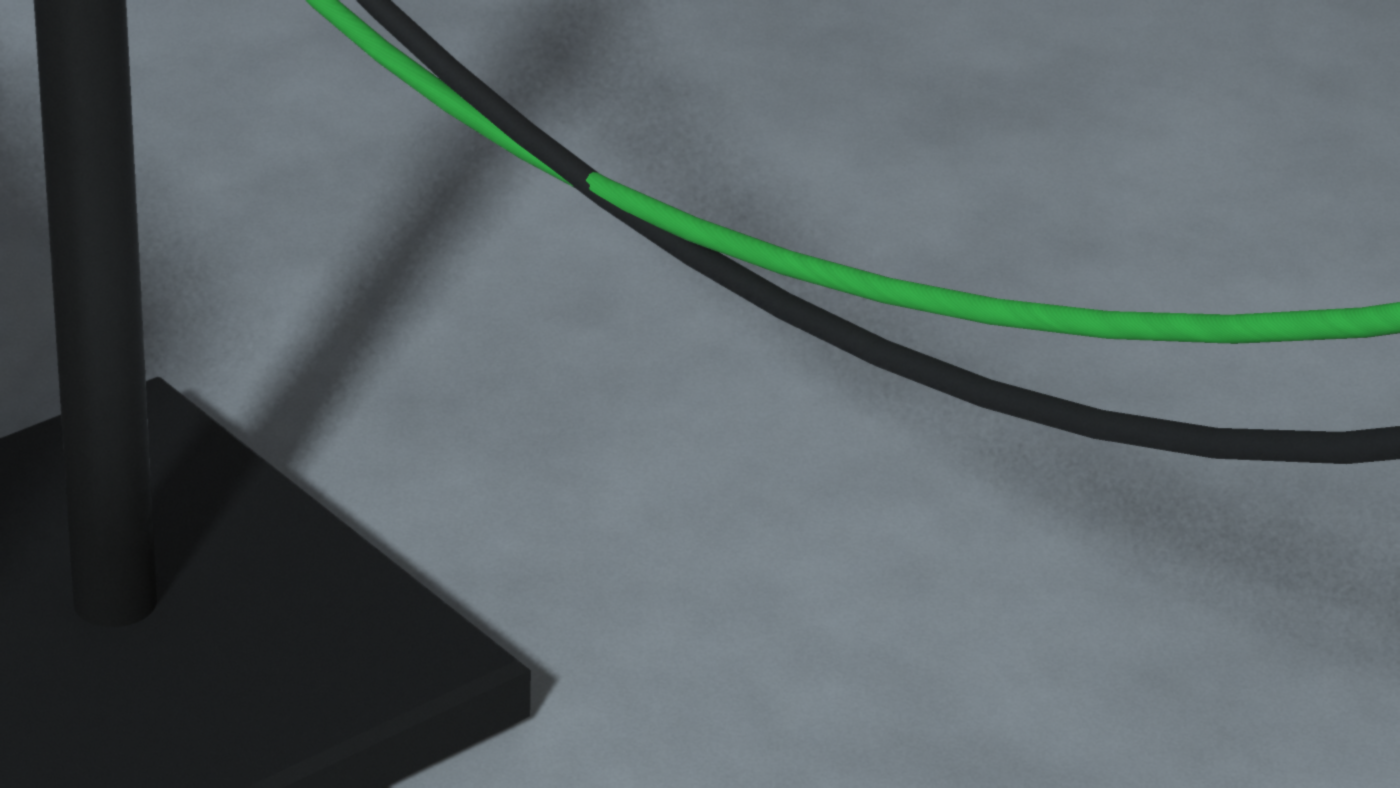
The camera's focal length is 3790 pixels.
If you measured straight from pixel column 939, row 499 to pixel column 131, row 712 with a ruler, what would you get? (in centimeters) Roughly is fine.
18 cm.
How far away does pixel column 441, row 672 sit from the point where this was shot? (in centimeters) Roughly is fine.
71 cm.
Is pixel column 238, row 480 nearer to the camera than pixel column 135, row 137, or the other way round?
Pixel column 238, row 480.
